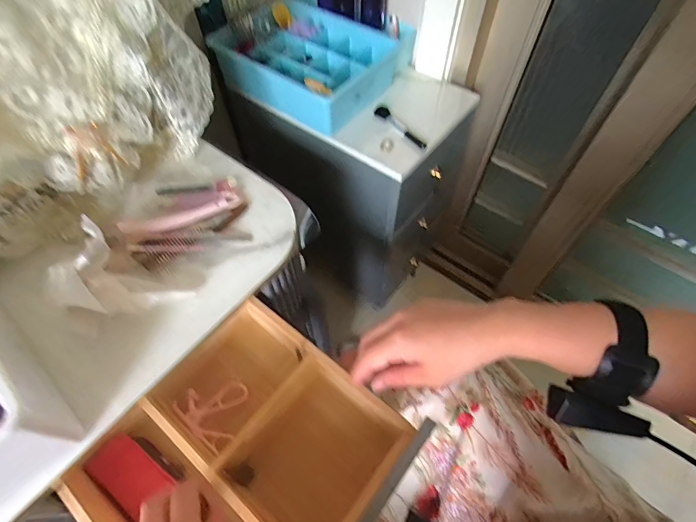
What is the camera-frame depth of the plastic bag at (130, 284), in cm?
38.1
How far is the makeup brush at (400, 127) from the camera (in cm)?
63.5
